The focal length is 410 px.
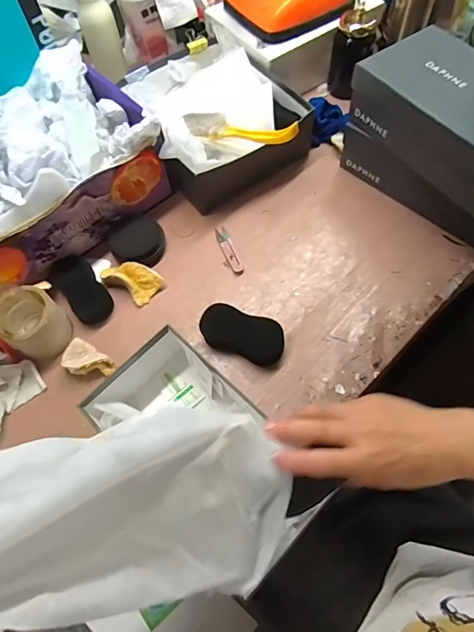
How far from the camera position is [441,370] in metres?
1.047

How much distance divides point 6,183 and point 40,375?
11.25 inches

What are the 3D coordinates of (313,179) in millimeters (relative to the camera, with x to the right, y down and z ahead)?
(145, -260, 779)

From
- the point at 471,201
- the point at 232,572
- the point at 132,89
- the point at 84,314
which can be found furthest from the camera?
the point at 132,89

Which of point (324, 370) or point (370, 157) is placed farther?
point (370, 157)

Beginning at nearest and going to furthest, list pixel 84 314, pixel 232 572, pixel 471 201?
pixel 232 572 < pixel 471 201 < pixel 84 314

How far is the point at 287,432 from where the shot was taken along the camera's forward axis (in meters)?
0.343

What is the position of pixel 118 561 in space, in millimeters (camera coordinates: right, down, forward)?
(-84, 174, 289)

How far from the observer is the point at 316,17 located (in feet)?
2.565

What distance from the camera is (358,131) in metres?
0.688

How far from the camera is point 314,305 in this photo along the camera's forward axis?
0.652 meters

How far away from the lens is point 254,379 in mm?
608

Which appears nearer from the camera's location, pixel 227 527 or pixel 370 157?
pixel 227 527

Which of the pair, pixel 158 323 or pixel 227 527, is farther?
pixel 158 323

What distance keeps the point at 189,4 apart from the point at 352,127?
0.422m

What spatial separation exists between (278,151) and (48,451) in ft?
2.158

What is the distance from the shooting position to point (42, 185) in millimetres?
588

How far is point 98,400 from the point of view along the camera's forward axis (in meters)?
0.578

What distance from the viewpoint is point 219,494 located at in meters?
0.312

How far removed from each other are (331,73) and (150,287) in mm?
592

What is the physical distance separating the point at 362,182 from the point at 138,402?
1.808ft

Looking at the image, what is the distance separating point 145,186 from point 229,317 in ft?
0.919

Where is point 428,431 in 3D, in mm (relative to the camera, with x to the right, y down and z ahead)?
(154, 93, 329)
